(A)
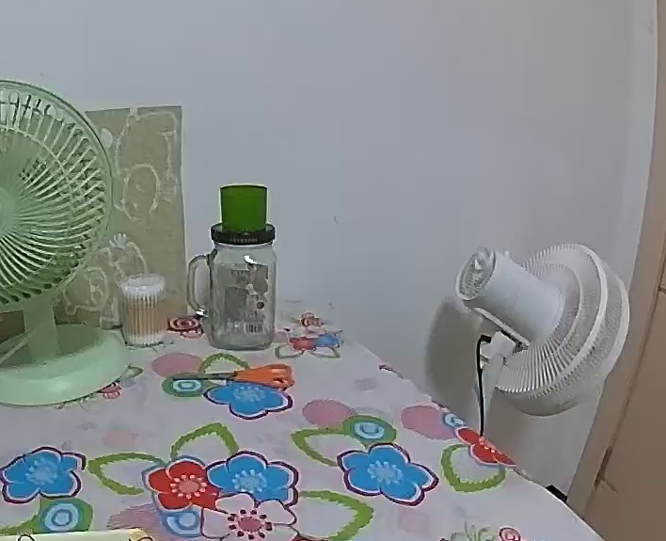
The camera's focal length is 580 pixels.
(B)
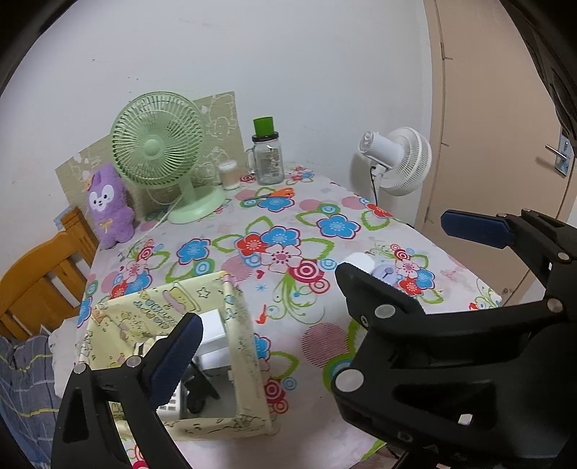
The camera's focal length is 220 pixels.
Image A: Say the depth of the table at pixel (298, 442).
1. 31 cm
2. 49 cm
2
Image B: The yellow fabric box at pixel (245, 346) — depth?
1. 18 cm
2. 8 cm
1
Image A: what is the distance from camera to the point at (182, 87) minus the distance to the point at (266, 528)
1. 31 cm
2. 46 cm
1
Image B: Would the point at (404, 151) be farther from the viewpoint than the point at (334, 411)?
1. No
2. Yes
2
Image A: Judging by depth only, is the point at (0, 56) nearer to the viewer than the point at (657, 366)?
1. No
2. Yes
2
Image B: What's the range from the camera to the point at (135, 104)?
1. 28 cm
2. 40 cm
1
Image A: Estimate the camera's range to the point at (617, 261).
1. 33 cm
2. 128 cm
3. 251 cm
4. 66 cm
2
